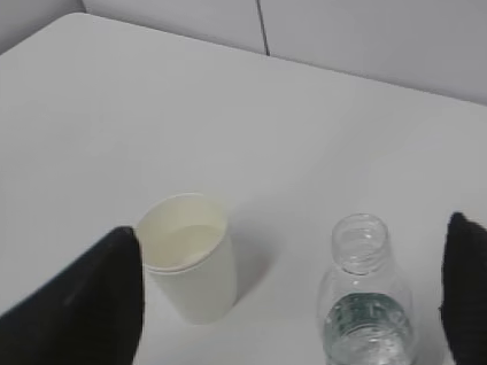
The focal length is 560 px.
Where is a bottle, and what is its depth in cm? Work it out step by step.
Pixel: (366, 340)
Endpoints: (322, 329), (413, 316)
Size in the image = √((413 - 322)² + (329 - 316)²) = 92 px
Real size ≈ 5.4 cm
Depth = focal length × real size / size in the image = 560 × 5.4 / 92 = 32.9 cm
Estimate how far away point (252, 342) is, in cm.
44.6
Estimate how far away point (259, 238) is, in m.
0.53
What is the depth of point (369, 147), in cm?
59.6
